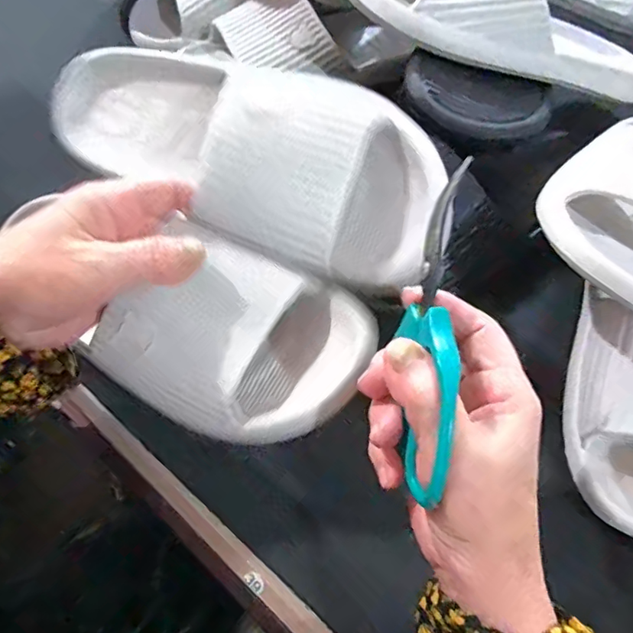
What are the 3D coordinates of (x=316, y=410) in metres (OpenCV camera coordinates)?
(0.000, 0.049, 0.276)

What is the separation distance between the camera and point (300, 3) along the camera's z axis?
1.524 feet

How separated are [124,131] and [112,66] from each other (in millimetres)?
43

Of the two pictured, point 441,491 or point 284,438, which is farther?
point 284,438

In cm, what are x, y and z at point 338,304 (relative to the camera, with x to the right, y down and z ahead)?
(1.2, -0.7, 29.8)

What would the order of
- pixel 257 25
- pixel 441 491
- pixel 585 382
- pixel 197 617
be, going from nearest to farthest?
pixel 441 491, pixel 585 382, pixel 197 617, pixel 257 25

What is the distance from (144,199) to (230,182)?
0.04 m

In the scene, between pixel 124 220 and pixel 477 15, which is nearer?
pixel 124 220

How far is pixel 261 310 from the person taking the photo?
0.918ft

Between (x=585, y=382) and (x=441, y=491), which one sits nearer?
(x=441, y=491)

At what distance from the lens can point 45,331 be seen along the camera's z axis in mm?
258

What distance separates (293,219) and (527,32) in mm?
261

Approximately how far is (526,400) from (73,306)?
0.21 meters

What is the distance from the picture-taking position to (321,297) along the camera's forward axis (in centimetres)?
29.9

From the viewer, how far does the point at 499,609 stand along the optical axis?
21.6 cm

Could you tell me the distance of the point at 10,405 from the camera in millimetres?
273

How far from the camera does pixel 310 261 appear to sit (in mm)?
287

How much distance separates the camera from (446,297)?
0.25 m

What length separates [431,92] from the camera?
0.37 m

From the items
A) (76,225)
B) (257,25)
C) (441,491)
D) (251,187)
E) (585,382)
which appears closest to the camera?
(441,491)

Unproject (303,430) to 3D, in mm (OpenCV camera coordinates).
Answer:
(-7, 60, 277)

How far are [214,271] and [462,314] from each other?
0.13m

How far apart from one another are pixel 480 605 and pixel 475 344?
111 millimetres
